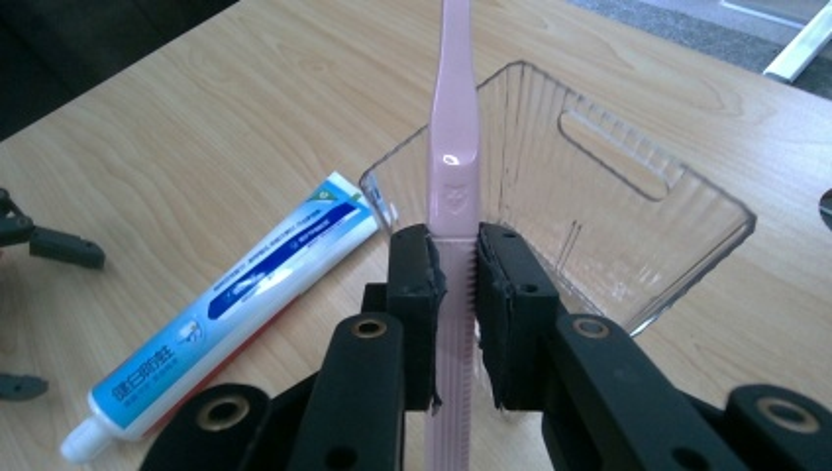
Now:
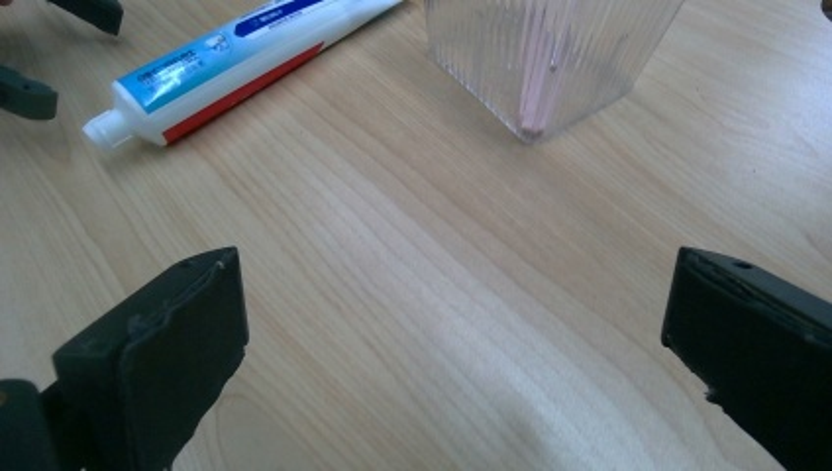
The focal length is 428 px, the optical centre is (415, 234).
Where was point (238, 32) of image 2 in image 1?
[211, 313]
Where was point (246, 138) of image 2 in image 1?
hidden
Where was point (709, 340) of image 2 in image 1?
on the gripper
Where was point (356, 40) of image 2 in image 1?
[333, 276]
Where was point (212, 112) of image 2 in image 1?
[191, 394]
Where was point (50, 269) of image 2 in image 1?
out of view
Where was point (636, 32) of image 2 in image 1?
hidden
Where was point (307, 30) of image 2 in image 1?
[281, 291]
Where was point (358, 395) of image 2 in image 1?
out of view
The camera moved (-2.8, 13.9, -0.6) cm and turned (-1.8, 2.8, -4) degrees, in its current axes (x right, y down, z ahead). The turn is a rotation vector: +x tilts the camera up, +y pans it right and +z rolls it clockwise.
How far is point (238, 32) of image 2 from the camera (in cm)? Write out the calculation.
In image 1: (211, 313)
Lens distortion: small
Without the rotation = (211, 313) rotated by (1.8, -2.8, 4) degrees = (181, 286)
Parallax in y = 286 - 32 = 254 px
Pixels from centre = 286 - 234 = 52 px
Depth = (focal length * move down - pixels from centre * move ahead) / parallax = (428 * 13.9 - 52 * (-0.6)) / 254 = (5949.2 - (-31.2)) / 254 = 5980.4 / 254 = 23.5 cm
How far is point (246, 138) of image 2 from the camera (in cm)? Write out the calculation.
In image 1: hidden, so can't triangulate
Estimated depth: about 23.8 cm
